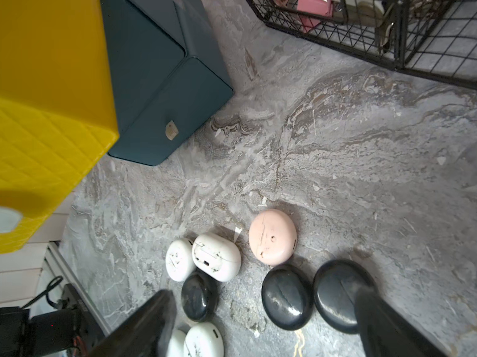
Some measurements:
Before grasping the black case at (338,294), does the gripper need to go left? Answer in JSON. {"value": false}
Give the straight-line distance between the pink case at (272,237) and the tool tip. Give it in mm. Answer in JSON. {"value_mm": 99}
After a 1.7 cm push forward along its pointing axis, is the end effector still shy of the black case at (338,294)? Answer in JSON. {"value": true}
